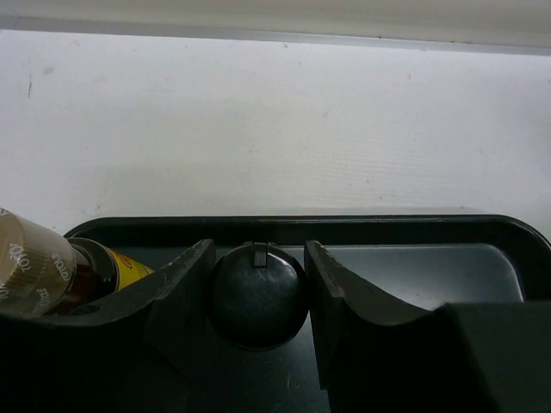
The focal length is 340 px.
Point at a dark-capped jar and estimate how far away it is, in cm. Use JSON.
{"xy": [259, 297], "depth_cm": 12.1}
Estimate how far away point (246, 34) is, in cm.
31.8
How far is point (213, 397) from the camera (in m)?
0.21
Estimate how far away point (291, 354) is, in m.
0.22
